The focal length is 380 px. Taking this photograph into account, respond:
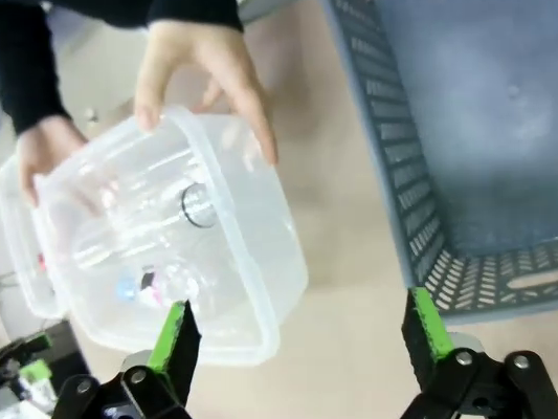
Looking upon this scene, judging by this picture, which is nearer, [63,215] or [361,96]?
[361,96]

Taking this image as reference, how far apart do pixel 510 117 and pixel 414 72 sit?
0.103 metres

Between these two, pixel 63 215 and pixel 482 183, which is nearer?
pixel 482 183

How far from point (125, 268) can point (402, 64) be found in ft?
1.385

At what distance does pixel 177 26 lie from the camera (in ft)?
0.904

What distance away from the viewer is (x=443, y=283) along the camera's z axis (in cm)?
29.1

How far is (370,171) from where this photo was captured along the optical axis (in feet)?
1.257

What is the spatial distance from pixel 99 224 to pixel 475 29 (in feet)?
1.611

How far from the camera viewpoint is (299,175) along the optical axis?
42.5 cm

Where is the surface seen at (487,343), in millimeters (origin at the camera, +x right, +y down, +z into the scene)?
(221, 142, 347)

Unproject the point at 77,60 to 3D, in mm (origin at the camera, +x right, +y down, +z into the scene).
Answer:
(-1267, -938, 2046)

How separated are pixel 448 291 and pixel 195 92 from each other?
38.6cm

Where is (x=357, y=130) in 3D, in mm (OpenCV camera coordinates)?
(80, -82, 382)

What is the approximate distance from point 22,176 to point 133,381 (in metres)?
0.422

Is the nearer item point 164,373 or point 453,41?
point 164,373

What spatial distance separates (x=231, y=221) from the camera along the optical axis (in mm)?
279

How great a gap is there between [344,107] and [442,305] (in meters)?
0.223

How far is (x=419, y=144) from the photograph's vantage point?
0.345m

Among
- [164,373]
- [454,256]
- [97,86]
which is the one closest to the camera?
[164,373]

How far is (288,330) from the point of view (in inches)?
18.85

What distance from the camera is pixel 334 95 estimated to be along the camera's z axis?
0.387m

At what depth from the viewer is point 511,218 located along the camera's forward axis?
0.316m

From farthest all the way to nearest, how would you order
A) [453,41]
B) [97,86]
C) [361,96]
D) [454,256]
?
1. [97,86]
2. [454,256]
3. [453,41]
4. [361,96]
